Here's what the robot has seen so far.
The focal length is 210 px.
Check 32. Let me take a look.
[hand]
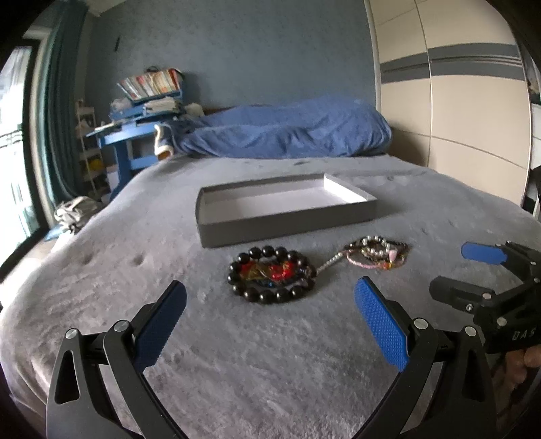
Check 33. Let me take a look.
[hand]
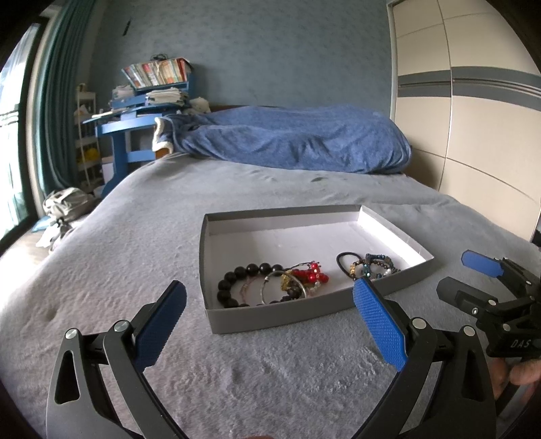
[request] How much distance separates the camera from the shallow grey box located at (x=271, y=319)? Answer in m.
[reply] 0.167 m.
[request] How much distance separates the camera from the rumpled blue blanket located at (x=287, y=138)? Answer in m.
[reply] 0.968 m.
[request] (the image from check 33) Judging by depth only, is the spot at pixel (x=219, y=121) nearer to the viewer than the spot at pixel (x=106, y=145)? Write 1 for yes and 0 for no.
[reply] 1
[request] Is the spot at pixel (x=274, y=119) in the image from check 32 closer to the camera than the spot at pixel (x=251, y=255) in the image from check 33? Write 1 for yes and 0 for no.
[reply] 0
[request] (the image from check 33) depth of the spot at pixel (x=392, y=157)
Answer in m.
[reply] 0.897 m.
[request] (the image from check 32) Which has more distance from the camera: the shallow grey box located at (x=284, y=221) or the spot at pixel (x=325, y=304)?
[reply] The shallow grey box located at (x=284, y=221).
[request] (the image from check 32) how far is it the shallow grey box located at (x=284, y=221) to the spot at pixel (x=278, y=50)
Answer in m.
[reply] 1.997 m.
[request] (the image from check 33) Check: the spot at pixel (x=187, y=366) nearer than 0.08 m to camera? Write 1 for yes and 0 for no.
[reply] 0
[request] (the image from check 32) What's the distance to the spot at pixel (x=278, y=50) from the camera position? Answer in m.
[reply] 1.449 m.
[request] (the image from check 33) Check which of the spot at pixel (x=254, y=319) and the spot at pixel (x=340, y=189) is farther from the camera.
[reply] The spot at pixel (x=340, y=189).
